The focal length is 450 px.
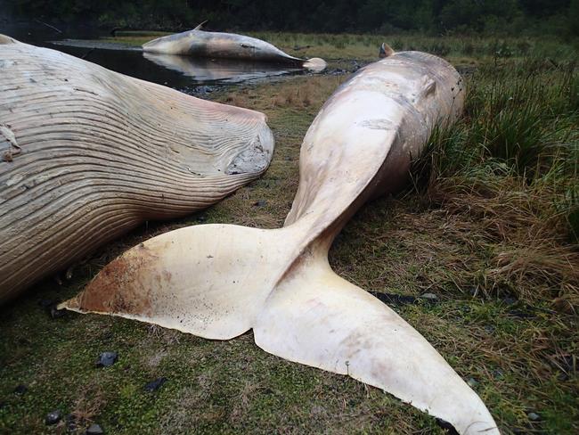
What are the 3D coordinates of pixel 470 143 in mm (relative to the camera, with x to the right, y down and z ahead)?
(1495, -606, 3709)

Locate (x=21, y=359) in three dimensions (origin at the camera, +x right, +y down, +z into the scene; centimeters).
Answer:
(-127, 68, 214)

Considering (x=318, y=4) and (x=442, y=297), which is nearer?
(x=442, y=297)

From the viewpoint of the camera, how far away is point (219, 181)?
3.77m

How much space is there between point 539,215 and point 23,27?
1011 inches

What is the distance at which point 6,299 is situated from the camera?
2.40 m

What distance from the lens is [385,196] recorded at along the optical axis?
3535mm

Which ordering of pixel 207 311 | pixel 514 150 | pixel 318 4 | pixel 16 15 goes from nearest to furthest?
pixel 207 311
pixel 514 150
pixel 16 15
pixel 318 4

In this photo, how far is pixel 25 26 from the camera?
74.7 ft

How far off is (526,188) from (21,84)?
346cm

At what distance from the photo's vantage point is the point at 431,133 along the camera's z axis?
3.56 metres

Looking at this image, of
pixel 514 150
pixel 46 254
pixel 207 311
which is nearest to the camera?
pixel 207 311

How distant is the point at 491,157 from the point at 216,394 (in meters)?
2.82

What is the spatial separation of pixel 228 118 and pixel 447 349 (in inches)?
131

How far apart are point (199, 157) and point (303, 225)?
5.61 ft

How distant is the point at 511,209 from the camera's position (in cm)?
308

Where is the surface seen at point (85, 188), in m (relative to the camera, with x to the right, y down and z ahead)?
(-1.22, -0.17, 2.70)

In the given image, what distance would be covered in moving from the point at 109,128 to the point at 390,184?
2018 millimetres

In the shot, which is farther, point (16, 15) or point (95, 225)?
point (16, 15)

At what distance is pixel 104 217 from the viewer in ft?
9.27

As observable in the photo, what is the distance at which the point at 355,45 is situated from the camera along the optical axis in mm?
17219

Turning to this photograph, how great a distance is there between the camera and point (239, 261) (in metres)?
2.14

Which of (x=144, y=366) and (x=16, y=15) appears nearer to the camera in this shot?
(x=144, y=366)
